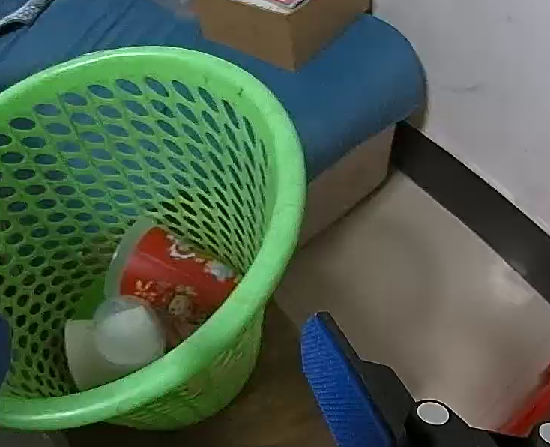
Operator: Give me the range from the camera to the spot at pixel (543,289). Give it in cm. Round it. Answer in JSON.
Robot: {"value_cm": 83}
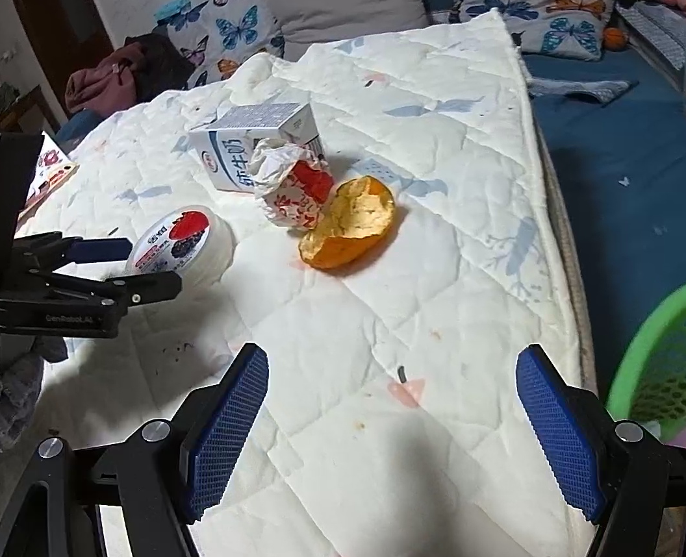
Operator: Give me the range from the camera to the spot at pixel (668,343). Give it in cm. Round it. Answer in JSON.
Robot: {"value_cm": 21}
